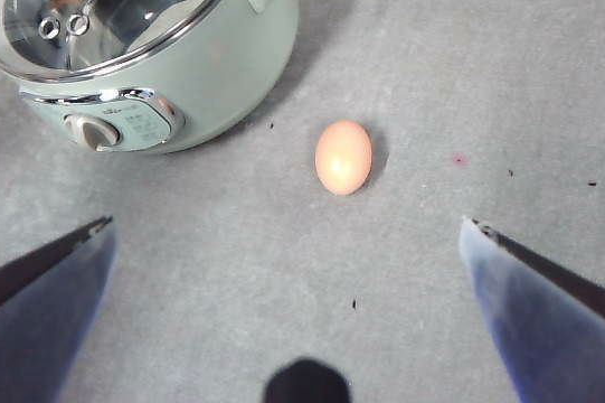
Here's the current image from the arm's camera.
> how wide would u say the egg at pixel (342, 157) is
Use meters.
0.043 m
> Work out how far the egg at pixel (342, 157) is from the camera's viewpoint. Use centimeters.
36.9 cm
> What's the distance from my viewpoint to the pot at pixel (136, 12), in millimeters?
482 mm
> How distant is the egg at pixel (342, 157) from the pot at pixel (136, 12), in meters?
0.255 m
